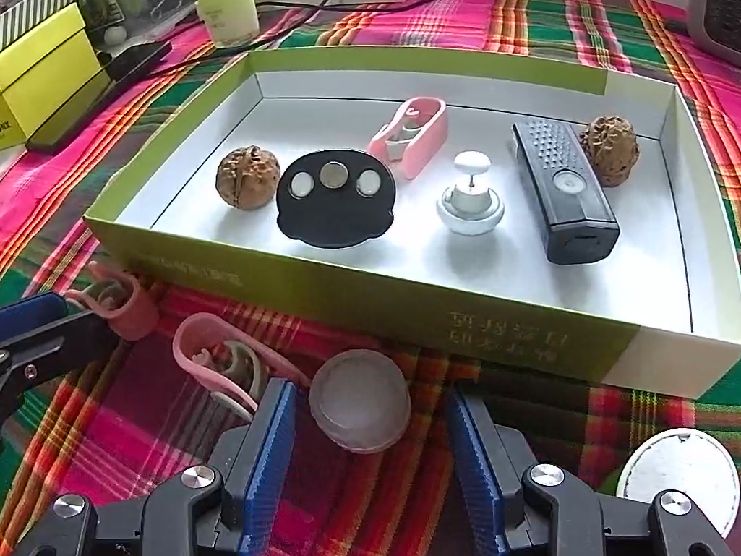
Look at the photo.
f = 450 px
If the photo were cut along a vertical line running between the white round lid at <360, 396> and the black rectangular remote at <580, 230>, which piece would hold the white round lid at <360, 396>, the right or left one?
Left.
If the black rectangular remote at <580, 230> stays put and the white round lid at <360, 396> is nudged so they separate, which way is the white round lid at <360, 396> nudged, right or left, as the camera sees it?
Left.
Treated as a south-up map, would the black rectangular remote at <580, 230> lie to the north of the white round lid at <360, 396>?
No.
